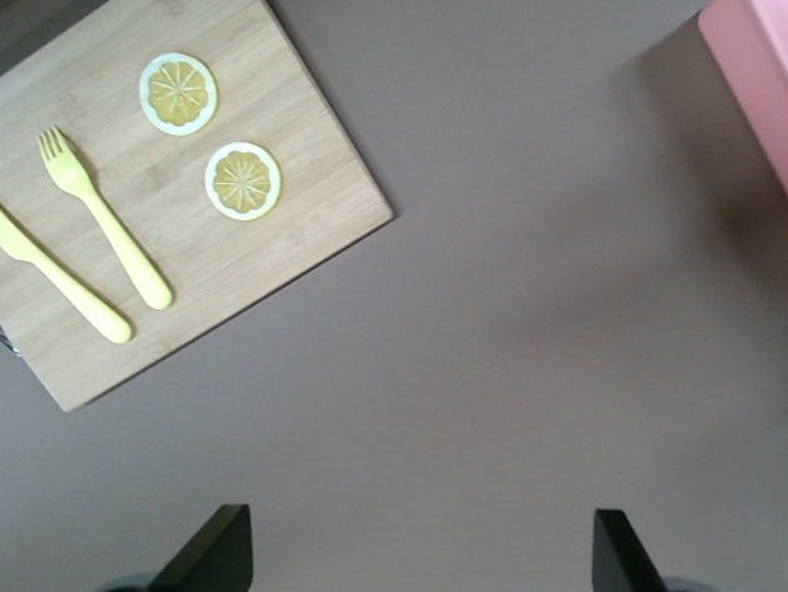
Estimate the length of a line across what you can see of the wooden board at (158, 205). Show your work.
Actual span ≈ 24.3 cm
Opposite edges: (56, 38), (227, 318)
Apparent span = √((227 − 56)² + (318 − 38)²) = 328 px
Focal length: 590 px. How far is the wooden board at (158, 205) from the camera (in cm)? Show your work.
Distance = focal length × actual span / apparent span = 590 × 24.3 / 328 = 43.7 cm
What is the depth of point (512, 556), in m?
0.531
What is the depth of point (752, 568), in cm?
53.0
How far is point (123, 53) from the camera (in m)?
0.434
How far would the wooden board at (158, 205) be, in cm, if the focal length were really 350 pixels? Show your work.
Distance = focal length × actual span / apparent span = 350 × 24.3 / 328 = 25.9 cm
